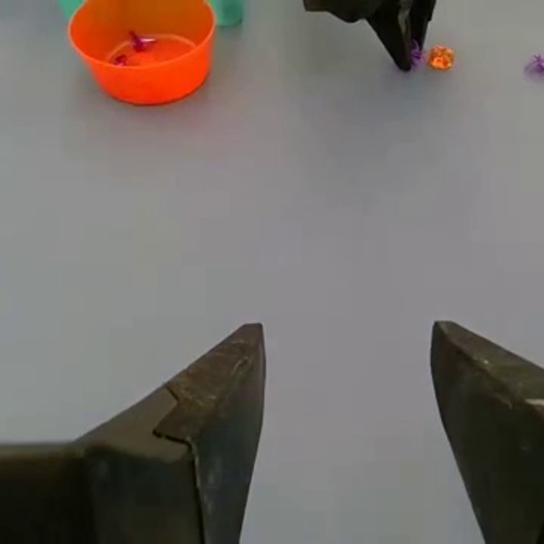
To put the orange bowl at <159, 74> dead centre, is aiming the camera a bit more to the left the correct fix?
Yes.

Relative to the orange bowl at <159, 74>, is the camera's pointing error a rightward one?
Yes.

